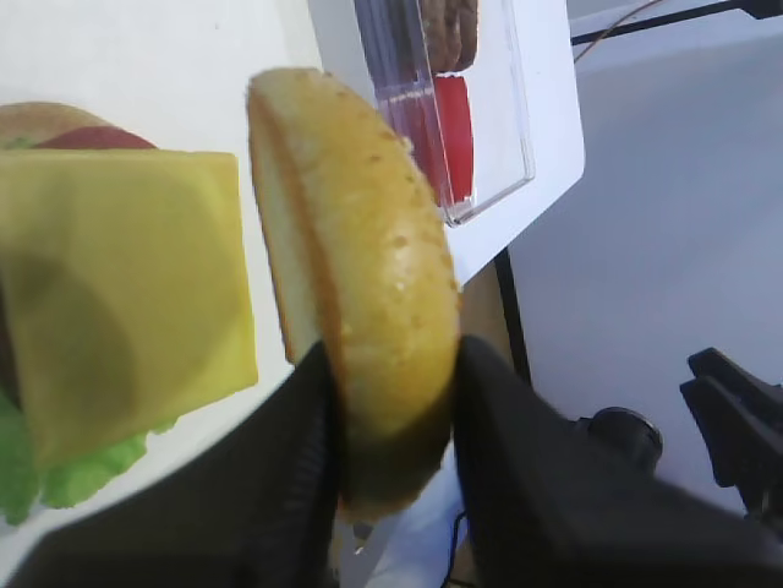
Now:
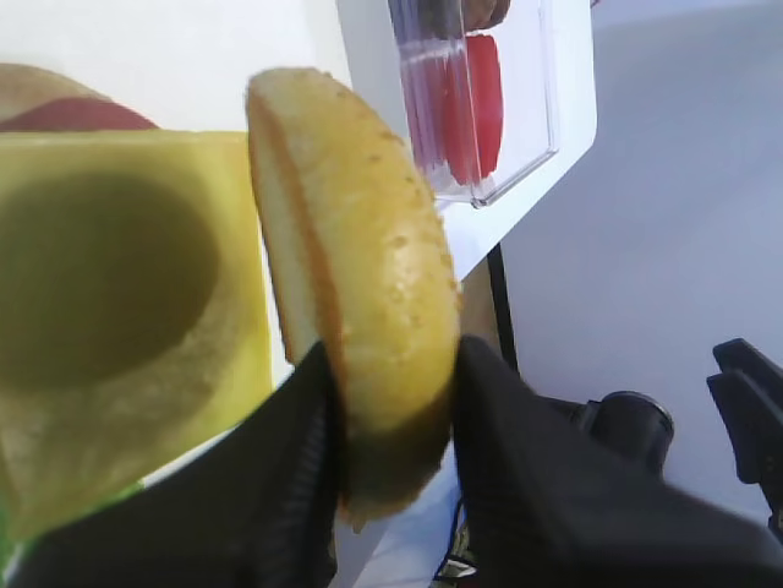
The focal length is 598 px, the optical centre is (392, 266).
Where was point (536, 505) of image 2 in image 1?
on the gripper
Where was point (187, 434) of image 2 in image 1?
[182, 401]
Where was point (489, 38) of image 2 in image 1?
[460, 79]
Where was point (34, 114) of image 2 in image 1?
[62, 139]
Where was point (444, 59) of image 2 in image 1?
[418, 98]
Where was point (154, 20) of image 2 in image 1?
[160, 69]
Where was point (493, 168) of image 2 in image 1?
[468, 193]
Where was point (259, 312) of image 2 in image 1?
[244, 304]
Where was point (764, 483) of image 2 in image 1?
[740, 485]
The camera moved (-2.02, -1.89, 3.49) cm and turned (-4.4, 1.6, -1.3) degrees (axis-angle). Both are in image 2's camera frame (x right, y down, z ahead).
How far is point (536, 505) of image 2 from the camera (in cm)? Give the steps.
Match in image 1: it moves with the camera, so can't triangulate
Depth by eye: about 6.3 cm
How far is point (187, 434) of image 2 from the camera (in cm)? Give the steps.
Match in image 1: (182, 401)
Lens distortion: small
With the camera's turn undone = (182, 401) rotated by (4.4, -1.6, 1.3) degrees = (164, 350)
Parallax in y = 350 - 434 = -84 px
Pixels from centre = 350 - 266 = 84 px
Depth = (focal length * move down - pixels from centre * move ahead) / parallax = (598 * (-1.89) - 84 * 3.49) / (-84) = (-1130.22 - 293.16) / (-84) = -1423.38 / (-84) = 16.9 cm
